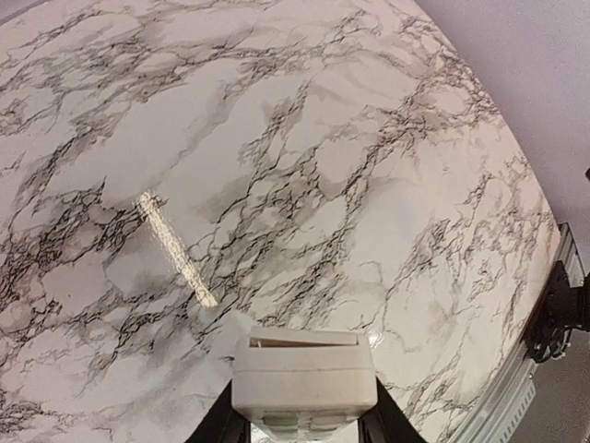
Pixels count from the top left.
Work out which of the surface at [300, 100] and the surface at [218, 221] is closer to the camera.
=> the surface at [218, 221]
Next, the distance between the surface at [300, 100] and the surface at [466, 250]. I need it in mm. Roughly is fine.
=> 261 mm
which one closer to camera, the surface at [220, 427] or the surface at [131, 162]?
=> the surface at [220, 427]
how far away is the surface at [92, 235] from the camera in this shot
I need it in mm. Roughly is fine.
=> 208 mm
What's the distance to the surface at [433, 95] from the camera position in mm? Roughly is fine.
=> 393 mm
I'd like the distance from the camera to the surface at [466, 250]. I need it in mm. Roughly is fine.
=> 344 mm
